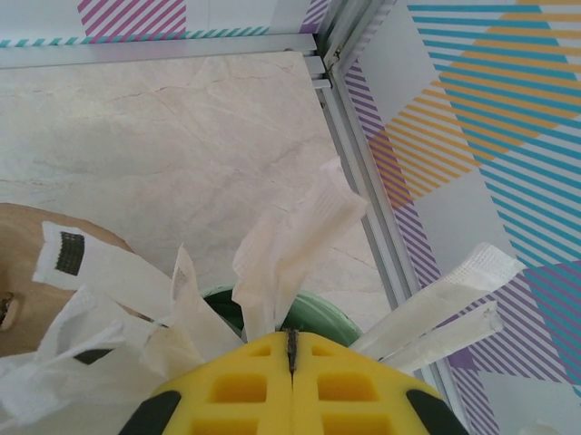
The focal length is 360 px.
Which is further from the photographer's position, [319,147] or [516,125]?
[319,147]

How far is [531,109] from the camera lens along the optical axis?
24.5 cm

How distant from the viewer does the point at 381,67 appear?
1.216 ft

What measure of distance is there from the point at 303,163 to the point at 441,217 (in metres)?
0.142

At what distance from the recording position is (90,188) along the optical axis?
0.273m

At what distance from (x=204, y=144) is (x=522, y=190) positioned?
0.254m

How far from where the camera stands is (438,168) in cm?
33.0

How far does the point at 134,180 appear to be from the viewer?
28.3 centimetres

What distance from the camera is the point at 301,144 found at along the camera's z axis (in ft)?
1.108

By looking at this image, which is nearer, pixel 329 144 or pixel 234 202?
pixel 234 202

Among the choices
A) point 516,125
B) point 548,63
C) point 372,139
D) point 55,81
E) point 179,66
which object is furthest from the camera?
point 372,139

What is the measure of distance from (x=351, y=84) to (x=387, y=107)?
6.7cm

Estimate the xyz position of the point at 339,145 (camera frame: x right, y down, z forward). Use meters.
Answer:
(0.056, -0.078, 0.377)

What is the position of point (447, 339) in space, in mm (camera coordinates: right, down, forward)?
(47, 35, 103)

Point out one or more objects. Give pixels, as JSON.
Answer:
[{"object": "white paper stick", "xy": [280, 263]}]

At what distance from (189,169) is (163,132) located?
0.129 ft

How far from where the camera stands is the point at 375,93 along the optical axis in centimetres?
38.8

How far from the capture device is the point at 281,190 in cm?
31.8
